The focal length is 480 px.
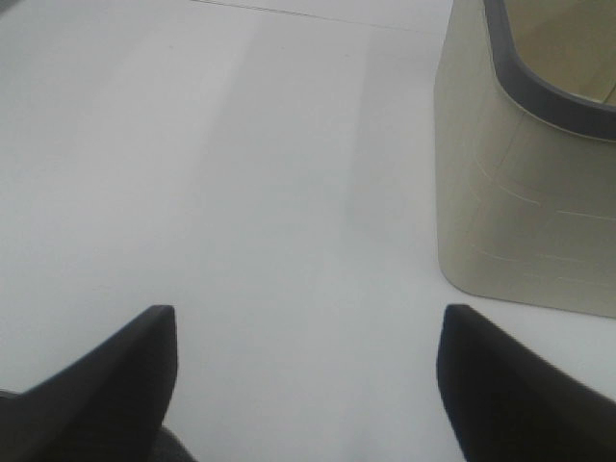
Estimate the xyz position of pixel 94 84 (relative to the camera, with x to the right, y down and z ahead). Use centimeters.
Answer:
(-24.9, -15.2, 56.6)

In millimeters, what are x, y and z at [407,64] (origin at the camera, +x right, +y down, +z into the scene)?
(127, -192, 617)

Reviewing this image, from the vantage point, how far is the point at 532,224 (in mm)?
319

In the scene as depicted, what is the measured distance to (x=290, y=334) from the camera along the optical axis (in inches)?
14.64

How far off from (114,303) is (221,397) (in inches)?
4.65

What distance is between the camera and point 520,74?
256 mm

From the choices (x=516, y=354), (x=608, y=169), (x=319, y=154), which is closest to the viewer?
(x=516, y=354)

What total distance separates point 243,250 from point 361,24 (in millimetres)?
412

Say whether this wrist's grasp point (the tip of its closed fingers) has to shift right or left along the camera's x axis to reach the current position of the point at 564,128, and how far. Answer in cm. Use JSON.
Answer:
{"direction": "right", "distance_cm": 13.4}

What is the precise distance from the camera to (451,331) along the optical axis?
11.2 cm

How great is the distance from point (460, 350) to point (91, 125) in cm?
50.7

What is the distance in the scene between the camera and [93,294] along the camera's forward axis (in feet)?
1.28

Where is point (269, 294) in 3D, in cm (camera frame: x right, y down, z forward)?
(-3.1, 6.5, 39.4)

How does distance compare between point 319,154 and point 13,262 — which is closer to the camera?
point 13,262

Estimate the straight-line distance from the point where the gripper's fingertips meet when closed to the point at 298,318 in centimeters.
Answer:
26.6

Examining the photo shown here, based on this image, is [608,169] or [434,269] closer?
[608,169]

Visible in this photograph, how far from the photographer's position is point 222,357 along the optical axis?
359 mm

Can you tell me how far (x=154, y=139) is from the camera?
510 mm

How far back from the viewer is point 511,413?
85 millimetres

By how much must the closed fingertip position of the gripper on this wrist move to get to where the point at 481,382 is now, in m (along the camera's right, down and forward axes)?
(0.034, 0.002, -0.024)

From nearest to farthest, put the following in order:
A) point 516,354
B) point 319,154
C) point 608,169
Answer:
point 516,354 → point 608,169 → point 319,154

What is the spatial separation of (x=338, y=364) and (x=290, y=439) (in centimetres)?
6.2

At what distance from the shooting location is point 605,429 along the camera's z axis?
0.224 feet

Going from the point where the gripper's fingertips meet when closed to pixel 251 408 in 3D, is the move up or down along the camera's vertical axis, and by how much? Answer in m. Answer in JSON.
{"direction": "down", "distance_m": 0.104}

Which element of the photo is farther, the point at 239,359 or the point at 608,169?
the point at 239,359

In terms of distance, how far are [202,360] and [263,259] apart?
0.323ft

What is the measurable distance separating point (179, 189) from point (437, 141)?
0.27m
